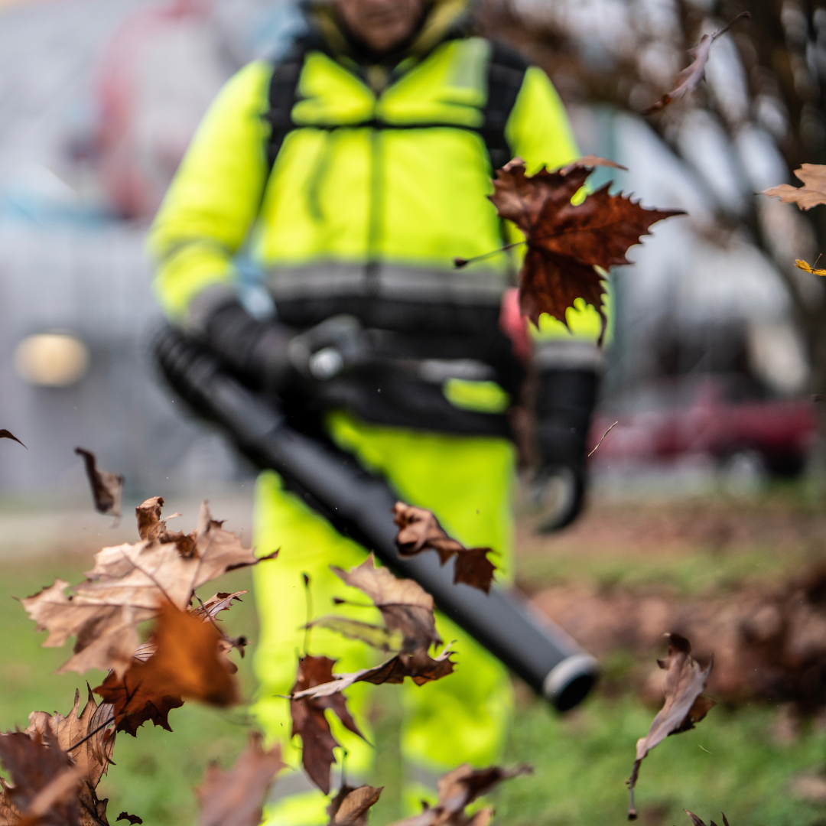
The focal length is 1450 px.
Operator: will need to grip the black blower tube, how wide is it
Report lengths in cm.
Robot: 8 cm
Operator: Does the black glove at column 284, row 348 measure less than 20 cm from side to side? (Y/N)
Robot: Y
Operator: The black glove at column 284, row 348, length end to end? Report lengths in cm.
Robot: 27 cm
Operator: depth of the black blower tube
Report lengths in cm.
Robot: 198 cm
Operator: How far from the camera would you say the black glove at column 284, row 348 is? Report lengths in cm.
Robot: 241 cm
